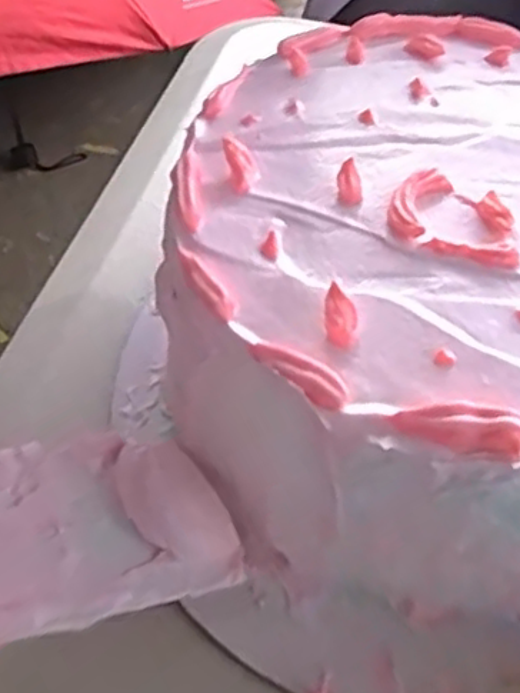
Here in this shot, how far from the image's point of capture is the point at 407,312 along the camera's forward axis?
176mm

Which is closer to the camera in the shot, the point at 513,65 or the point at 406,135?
the point at 406,135

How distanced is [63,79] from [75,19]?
1.785 ft

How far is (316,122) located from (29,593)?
0.442 feet

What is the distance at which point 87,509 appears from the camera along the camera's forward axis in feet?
0.71

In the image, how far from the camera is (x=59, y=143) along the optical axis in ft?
4.76

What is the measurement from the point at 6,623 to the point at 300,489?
0.07 meters

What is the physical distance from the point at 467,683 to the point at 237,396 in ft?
0.31

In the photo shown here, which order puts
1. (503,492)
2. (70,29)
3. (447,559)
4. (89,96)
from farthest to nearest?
(89,96), (70,29), (447,559), (503,492)

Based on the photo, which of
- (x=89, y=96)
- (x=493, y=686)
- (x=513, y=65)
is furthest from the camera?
(x=89, y=96)

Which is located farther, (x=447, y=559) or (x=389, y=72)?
(x=389, y=72)

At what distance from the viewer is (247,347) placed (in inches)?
6.85

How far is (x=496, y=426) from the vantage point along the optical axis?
155mm

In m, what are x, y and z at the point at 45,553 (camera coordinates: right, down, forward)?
(-0.050, 0.048, 0.208)

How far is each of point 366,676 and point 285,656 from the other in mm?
21

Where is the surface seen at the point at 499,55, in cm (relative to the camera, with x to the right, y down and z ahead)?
(7.2, -8.8, 23.5)

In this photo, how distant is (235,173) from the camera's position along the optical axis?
20.0 centimetres

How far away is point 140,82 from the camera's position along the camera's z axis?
1633 millimetres

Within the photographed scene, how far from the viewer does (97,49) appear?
3.288ft

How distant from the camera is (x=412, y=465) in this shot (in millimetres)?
163

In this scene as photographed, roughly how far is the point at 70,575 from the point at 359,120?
134 mm

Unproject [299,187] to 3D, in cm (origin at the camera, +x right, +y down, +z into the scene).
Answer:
(1.0, -4.0, 20.1)

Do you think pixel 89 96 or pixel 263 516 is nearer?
pixel 263 516
